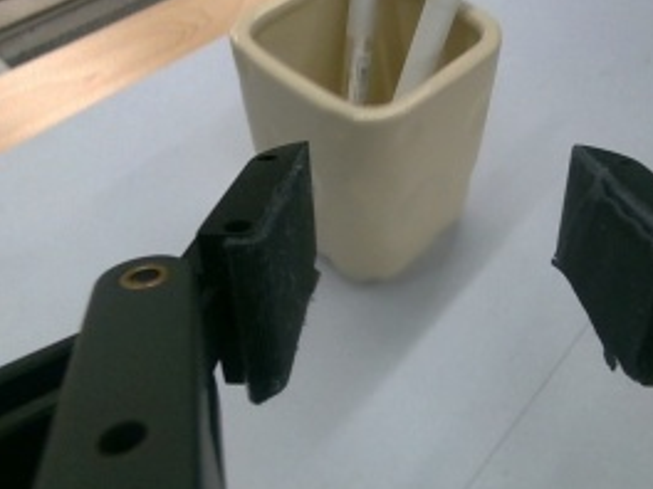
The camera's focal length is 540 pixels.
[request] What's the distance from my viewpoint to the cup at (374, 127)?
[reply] about 17.0 cm
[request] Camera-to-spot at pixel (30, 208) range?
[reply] about 30.0 cm
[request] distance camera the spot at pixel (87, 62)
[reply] about 40.5 cm
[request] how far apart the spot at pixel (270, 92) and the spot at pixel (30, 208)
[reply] about 17.5 cm
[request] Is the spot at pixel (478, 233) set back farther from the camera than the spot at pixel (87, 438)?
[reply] yes
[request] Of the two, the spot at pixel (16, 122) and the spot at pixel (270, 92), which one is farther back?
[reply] the spot at pixel (16, 122)
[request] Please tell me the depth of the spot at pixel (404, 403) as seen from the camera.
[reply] about 22.3 cm
